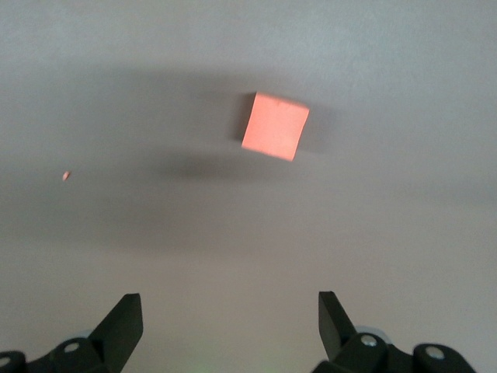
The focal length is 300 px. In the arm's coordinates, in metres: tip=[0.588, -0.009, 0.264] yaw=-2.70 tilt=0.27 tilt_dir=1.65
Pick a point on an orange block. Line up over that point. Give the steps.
Orange block: pixel (276, 120)
Where the gripper would land: (259, 160)
Gap right in the image ≈ 0.023 m
Gap up in the image ≈ 0.062 m
Image right, in the arm's axes = (cos(yaw), sin(yaw)) = (cos(-2.70), sin(-2.70)) = (-0.904, -0.427)
Image up, in the arm's axes = (-sin(yaw), cos(yaw)) = (0.427, -0.904)
Move = gap right × image right + gap up × image up = 0.023 × (-0.904, -0.427) + 0.062 × (0.427, -0.904) = (0.006, -0.066) m
New position = tip + move = (0.588, -0.009) + (0.006, -0.066) = (0.594, -0.075) m
Length of the move = √(0.006² + (-0.066)²) = 0.066 m
Lined up before moving (within 0.02 m)? 0.066 ≥ 0.02, so no
